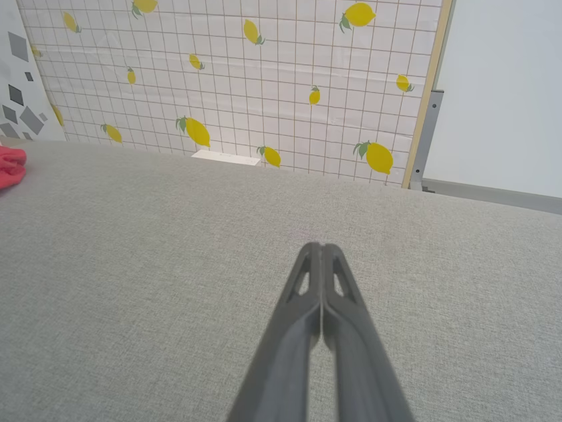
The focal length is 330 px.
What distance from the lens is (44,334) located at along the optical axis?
10.66 inches

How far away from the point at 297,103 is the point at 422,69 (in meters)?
0.337

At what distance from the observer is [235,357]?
248 mm

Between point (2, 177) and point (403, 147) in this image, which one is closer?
point (2, 177)

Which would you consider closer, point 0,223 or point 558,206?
point 0,223

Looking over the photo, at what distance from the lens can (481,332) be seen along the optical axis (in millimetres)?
255

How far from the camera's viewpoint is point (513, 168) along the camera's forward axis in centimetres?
97.5

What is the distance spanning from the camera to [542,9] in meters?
0.761

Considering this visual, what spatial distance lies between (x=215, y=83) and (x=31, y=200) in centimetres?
67.6

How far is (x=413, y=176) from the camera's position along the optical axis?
991 mm

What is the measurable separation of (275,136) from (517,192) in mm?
797

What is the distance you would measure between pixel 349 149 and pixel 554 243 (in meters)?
0.650

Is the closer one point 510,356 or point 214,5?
point 510,356

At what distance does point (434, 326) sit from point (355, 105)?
73.9 centimetres

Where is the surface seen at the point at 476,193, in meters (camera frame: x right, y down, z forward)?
(0.647, -0.058, 1.046)

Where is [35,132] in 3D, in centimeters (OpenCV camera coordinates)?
(-93.9, -30.2, 133.9)

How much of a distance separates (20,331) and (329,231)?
289mm

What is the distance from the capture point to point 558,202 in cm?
97.9

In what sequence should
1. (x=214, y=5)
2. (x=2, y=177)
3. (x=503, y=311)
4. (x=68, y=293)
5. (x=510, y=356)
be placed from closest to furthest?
(x=510, y=356) < (x=503, y=311) < (x=68, y=293) < (x=2, y=177) < (x=214, y=5)

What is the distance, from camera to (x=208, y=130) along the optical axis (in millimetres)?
1085

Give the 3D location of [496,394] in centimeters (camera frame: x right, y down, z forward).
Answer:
(15.1, 12.9, 21.4)

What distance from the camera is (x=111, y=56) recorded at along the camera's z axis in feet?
3.474

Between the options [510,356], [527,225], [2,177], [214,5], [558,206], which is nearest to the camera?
[510,356]
